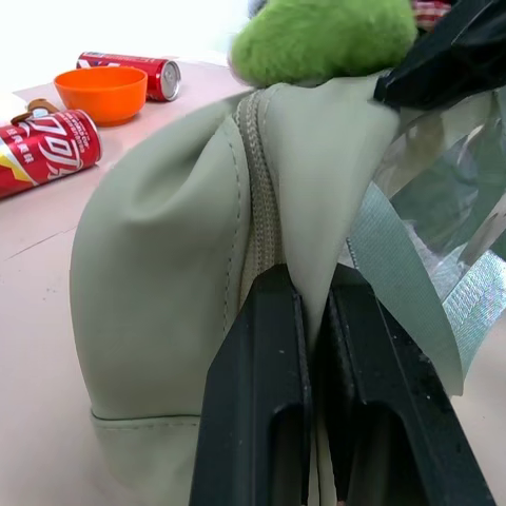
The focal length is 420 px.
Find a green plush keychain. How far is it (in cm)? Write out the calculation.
Location: (299, 41)
Opposite edges: (233, 47), (415, 28)
Size in pixels = √((415 − 233)² + (47 − 28)²) = 183 px
Physical size ≈ 5.0 cm
Depth = focal length × physical size / size in pixels = 420 × 5.0 / 183 = 11.5 cm
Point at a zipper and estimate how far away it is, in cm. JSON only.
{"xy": [264, 245], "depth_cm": 9.9}
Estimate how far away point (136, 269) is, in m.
0.098
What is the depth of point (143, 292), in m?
0.101
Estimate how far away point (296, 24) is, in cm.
11.3
